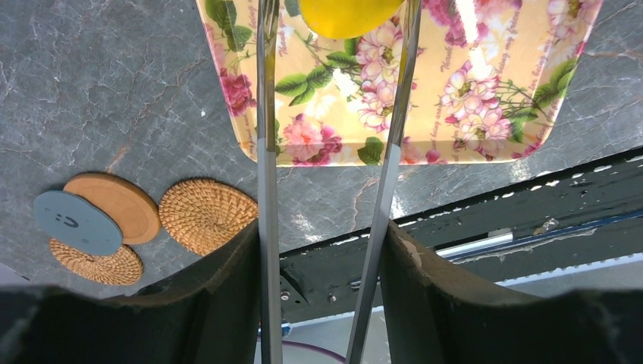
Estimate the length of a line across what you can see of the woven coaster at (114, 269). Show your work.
Actual span: about 10.0 cm
Edges: (56, 258), (142, 267)
Span in pixels = sqrt((142 - 56)^2 + (267 - 258)^2) = 86 px
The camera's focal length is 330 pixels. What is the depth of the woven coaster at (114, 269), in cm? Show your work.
Distance from the camera = focal length * actual span / span in pixels = 330 * 10.0 / 86 = 38.4 cm
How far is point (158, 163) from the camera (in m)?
0.278
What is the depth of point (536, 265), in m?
0.314
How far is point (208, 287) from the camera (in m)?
0.075
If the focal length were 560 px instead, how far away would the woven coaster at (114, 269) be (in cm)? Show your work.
Distance from the camera = focal length * actual span / span in pixels = 560 * 10.0 / 86 = 65.1 cm
